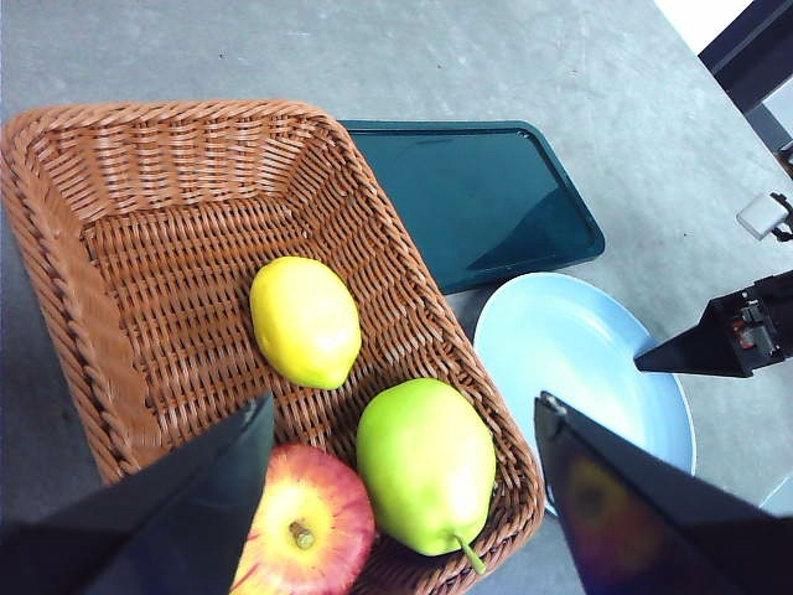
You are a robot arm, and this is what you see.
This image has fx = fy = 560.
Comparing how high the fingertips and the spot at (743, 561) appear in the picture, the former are higher.
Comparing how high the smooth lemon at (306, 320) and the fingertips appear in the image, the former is higher.
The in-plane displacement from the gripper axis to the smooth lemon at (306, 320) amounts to 5 centimetres left and 4 centimetres down.
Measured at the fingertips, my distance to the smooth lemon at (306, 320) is 17 centimetres.
